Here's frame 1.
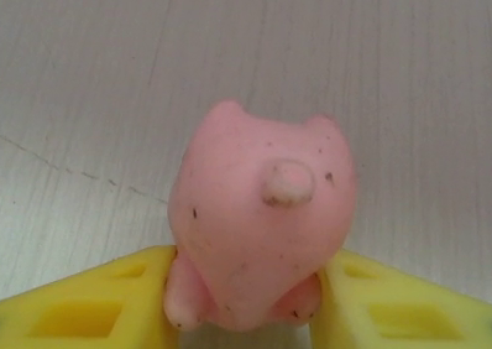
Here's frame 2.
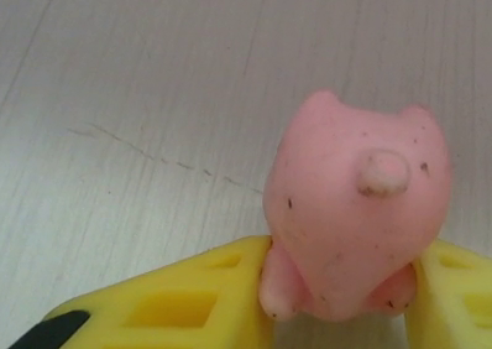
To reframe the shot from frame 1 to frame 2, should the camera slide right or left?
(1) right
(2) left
2
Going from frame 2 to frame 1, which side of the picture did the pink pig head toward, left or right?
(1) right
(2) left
2
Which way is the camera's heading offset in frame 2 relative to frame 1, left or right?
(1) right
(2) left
2
